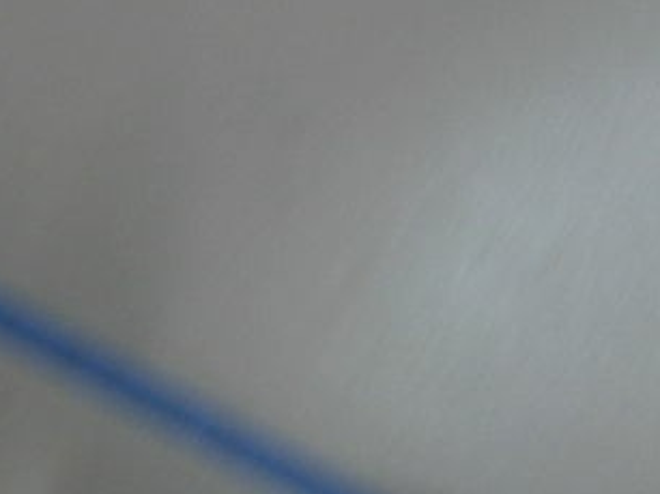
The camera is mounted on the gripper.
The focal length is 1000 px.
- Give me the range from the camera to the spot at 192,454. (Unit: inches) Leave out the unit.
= 10.1
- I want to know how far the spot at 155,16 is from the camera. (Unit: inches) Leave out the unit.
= 11.6
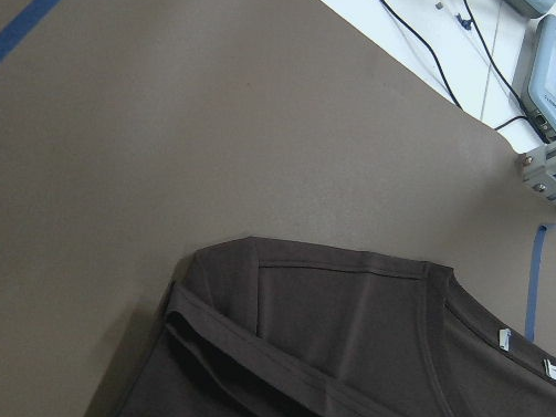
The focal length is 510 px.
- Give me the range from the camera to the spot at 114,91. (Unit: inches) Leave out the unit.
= 11.6
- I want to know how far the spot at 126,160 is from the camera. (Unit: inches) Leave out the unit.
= 11.2
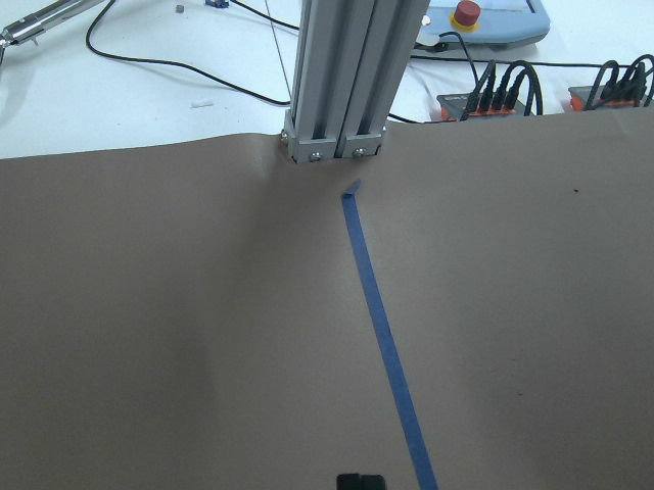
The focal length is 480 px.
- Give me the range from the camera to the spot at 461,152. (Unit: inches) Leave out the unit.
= 15.0
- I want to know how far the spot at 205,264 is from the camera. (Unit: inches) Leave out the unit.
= 11.9
